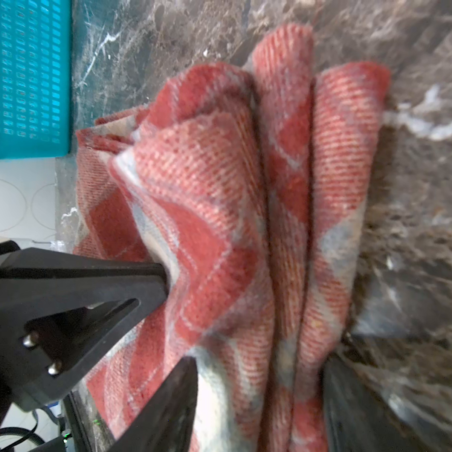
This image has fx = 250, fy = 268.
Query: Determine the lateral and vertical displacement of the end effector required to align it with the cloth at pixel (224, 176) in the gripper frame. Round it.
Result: Left by 1 centimeter, up by 7 centimeters.
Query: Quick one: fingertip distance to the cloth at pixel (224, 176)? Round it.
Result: Roughly 7 centimeters.
